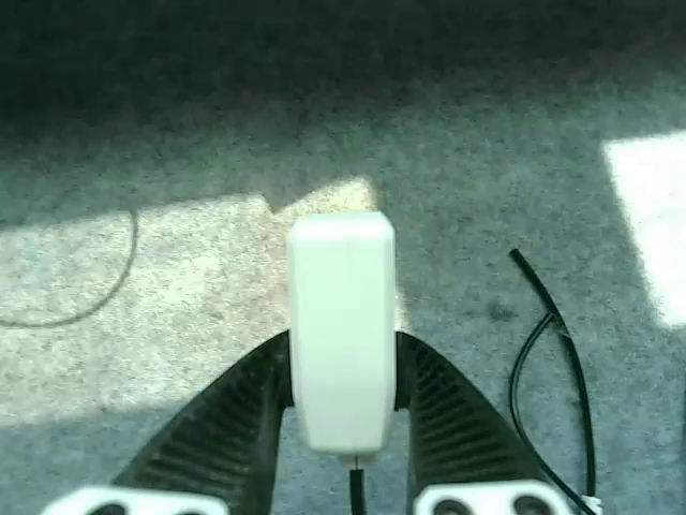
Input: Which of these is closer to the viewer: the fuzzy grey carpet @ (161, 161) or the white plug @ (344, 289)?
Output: The white plug.
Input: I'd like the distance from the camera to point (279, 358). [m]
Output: 0.115 meters.
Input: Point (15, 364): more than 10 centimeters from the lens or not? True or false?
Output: True.
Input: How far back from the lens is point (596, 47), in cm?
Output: 29.6 centimeters.
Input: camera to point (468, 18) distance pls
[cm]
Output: 29.3 centimeters.
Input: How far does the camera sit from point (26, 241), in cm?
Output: 25.1 centimeters.
